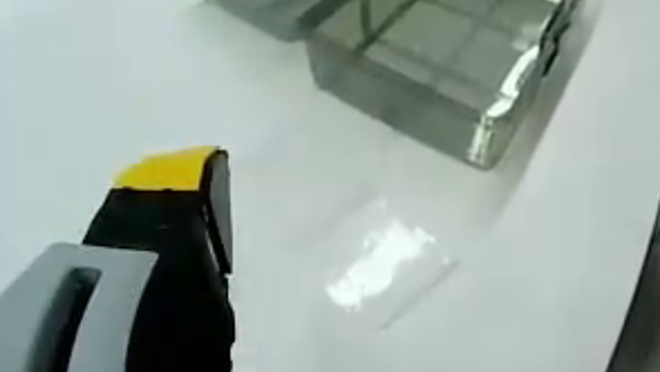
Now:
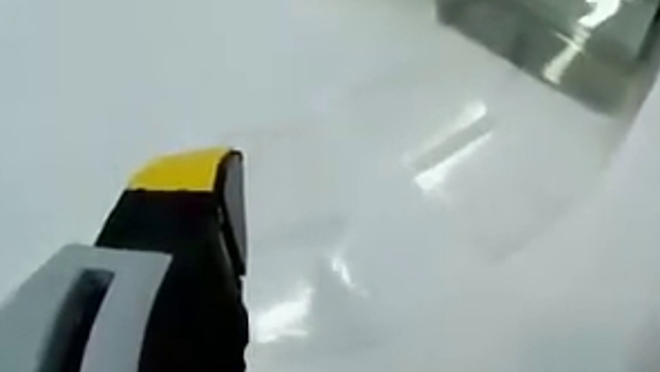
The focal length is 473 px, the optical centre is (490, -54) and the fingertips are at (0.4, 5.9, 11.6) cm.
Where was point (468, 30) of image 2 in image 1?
[345, 95]
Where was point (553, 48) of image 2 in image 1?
[432, 106]
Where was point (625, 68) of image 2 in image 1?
[508, 120]
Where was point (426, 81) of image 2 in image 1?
[303, 150]
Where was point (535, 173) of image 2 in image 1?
[414, 238]
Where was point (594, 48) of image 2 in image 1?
[475, 101]
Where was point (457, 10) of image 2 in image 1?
[334, 75]
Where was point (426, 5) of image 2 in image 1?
[302, 73]
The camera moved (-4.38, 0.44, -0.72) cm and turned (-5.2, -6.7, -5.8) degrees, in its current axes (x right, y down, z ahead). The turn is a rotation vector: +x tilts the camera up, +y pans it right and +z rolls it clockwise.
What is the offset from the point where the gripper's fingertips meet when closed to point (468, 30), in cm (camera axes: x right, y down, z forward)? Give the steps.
In image 1: (345, 95)
Lens distortion: too large to triangulate
Depth ≈ 25.5 cm
Right of the camera = (x - centre x) × depth / focal length = (468 - 490) × 25.5 / 473 = -1.2 cm
Down from the camera = (y - centre y) × depth / focal length = (30 - (-54)) × 25.5 / 473 = 4.5 cm
From the fingertips = (right, down, depth) - fingertips = (-1.2, 4.5, 25.5) - (0.4, 5.9, 11.6) = (-1.6, -1.4, 13.9) cm
Between the fingers? no
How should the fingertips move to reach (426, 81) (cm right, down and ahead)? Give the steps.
In image 1: (303, 150)
Lens distortion: too large to triangulate
Depth ≈ 23.1 cm
Right of the camera ≈ -3.3 cm
Down from the camera ≈ 6.8 cm
From the fingertips = (right, down, depth) - fingertips = (-3.3, 6.8, 23.1) - (0.4, 5.9, 11.6) = (-3.7, 0.9, 11.5) cm
Between the fingers? no
